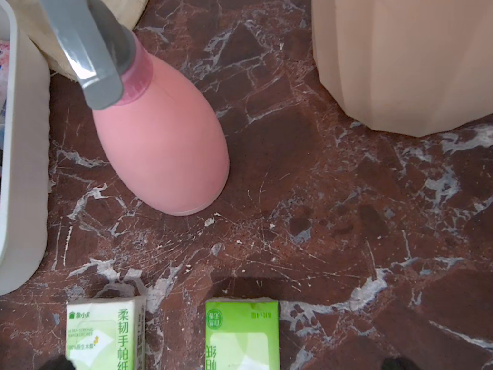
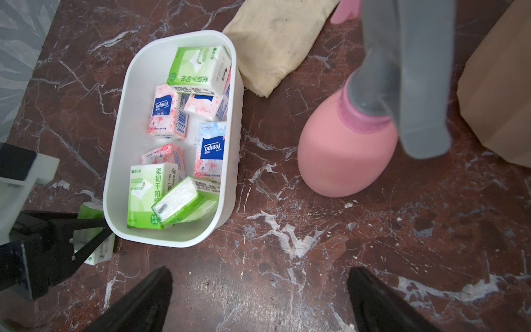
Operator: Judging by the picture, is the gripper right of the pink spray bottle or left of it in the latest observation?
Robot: Left.
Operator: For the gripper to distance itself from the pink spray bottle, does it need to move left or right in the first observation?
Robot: Right.
